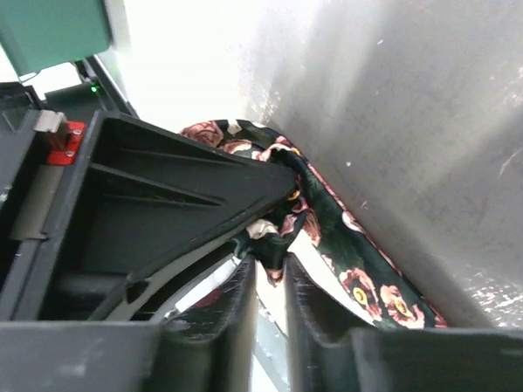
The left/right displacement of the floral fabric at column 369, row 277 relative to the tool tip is 1.5 inches right.
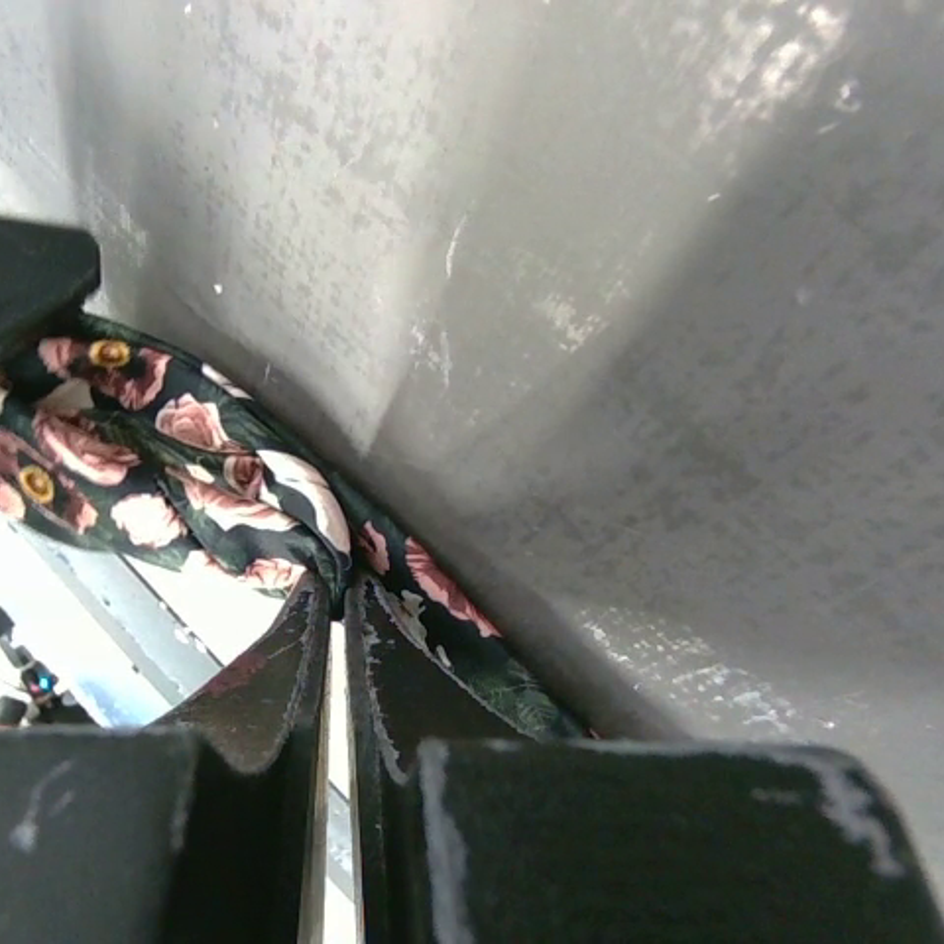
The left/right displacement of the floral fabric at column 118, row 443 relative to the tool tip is 1.6 inches left.
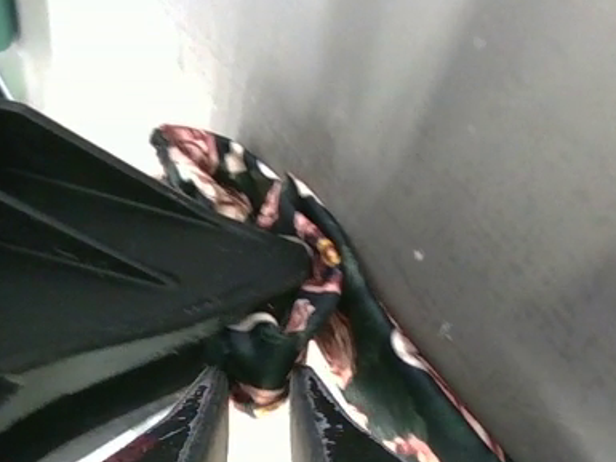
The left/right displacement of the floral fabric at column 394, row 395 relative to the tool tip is 1.2 inches right.
